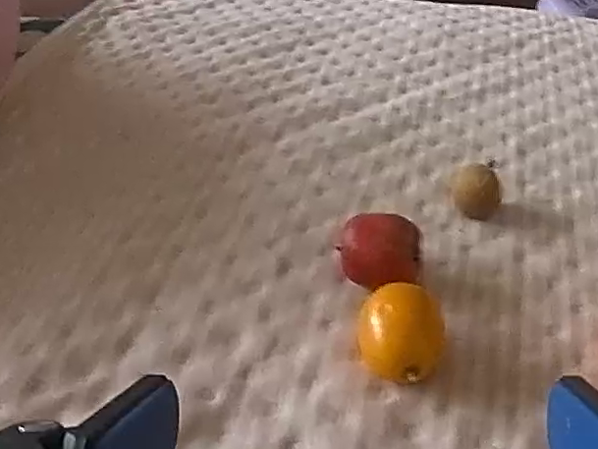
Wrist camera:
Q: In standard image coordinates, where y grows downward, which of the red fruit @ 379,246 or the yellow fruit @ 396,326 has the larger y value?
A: The yellow fruit
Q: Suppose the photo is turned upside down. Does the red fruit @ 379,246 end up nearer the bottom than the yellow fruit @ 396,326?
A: Yes
